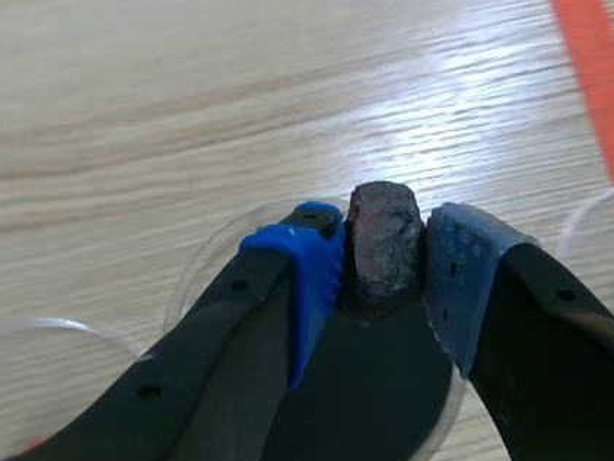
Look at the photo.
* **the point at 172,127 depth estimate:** 19.8 centimeters
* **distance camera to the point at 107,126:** 19.8 centimeters
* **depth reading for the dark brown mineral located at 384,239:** 13.2 centimeters
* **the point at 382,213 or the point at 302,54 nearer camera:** The point at 382,213
